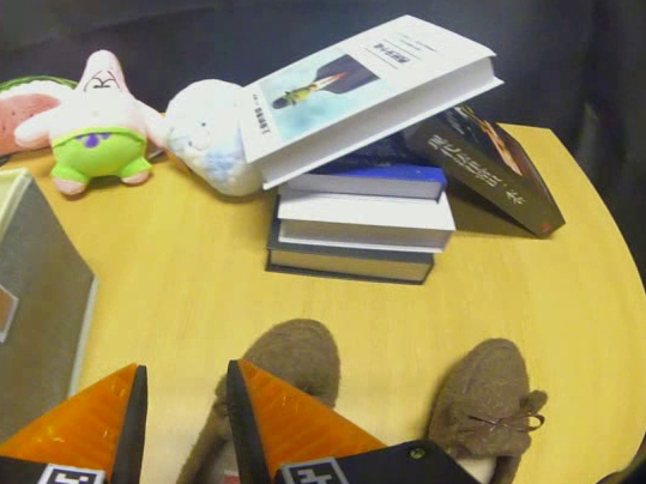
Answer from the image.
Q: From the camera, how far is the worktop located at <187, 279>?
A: roughly 0.379 m
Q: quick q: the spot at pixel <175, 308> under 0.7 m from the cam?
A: yes
